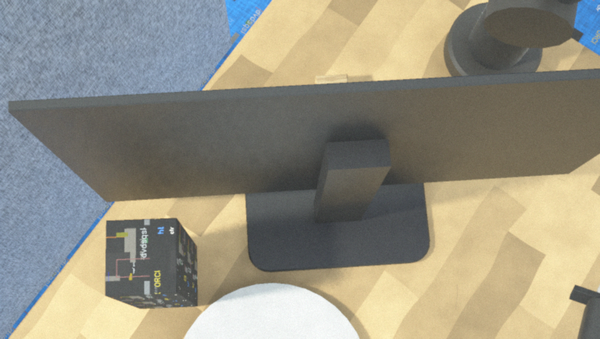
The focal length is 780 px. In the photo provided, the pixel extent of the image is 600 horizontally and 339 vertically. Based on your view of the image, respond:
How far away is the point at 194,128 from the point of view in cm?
62.0

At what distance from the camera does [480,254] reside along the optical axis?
94.2 centimetres

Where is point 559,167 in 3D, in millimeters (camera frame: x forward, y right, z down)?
(846, 283, -3)

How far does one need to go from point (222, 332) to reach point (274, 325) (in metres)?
0.06

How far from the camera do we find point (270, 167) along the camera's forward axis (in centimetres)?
75.8

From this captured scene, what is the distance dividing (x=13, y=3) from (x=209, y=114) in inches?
21.93

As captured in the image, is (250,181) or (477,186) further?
(477,186)

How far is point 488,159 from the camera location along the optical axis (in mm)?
788

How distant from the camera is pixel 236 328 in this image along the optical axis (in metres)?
0.91

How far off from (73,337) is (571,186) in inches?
24.85

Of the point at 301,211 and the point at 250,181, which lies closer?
the point at 250,181

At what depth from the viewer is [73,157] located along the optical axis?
67.6 cm

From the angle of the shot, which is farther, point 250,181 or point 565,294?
point 565,294

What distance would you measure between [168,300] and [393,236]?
28.4cm

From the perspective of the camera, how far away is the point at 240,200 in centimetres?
95.1

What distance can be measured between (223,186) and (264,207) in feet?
0.41

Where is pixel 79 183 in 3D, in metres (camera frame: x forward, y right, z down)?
(1.616, -0.459, 0.030)

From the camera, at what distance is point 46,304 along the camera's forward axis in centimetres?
91.5

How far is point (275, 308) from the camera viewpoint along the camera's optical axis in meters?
0.91

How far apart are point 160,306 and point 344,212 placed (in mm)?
239

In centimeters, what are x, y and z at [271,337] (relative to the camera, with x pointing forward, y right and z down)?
(90.8, -3.4, 19.8)
